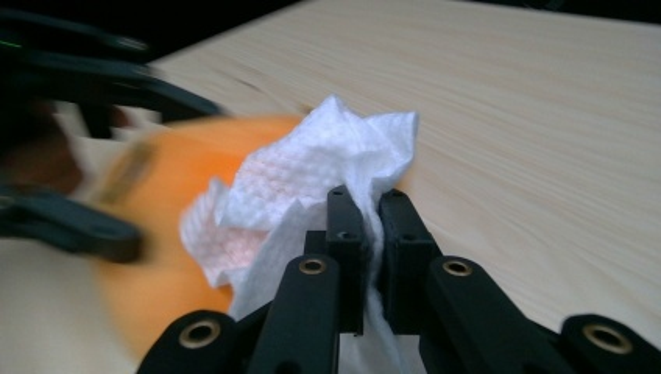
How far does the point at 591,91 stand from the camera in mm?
286

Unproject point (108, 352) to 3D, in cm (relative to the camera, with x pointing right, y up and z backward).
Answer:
(-11.5, -8.6, -17.5)

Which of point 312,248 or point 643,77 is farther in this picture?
point 643,77

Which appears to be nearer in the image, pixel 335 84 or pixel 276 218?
pixel 276 218

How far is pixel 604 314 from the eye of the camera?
0.514 feet

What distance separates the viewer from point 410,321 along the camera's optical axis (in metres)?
0.077

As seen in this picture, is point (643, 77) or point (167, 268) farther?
point (643, 77)

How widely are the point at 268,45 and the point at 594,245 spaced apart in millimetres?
423

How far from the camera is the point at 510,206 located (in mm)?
209

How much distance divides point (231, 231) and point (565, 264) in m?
0.172

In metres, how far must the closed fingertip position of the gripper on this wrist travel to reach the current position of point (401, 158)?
0.024

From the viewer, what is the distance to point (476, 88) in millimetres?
313

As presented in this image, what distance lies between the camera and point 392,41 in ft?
1.369

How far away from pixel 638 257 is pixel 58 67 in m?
0.293

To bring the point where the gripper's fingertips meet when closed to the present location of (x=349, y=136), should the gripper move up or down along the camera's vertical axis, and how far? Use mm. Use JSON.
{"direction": "up", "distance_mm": 24}

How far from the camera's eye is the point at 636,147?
232 millimetres

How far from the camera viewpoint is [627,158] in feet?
0.740

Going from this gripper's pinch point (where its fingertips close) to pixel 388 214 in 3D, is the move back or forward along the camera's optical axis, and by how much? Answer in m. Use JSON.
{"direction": "back", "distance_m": 0.025}

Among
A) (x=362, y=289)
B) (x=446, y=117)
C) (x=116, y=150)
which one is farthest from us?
(x=116, y=150)

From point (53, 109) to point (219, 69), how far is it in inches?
10.90

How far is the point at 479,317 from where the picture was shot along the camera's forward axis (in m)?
0.055

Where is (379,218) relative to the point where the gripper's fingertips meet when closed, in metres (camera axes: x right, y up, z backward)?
(0.005, -0.002, 0.020)

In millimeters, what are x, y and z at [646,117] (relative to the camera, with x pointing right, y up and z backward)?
(237, 52, -252)

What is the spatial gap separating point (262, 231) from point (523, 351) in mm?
80

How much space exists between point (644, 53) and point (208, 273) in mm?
425

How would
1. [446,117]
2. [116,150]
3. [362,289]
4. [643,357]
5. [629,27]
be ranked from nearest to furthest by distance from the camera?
[643,357]
[362,289]
[446,117]
[116,150]
[629,27]

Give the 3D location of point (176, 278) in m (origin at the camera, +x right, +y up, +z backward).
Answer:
(-0.047, -0.028, -0.104)
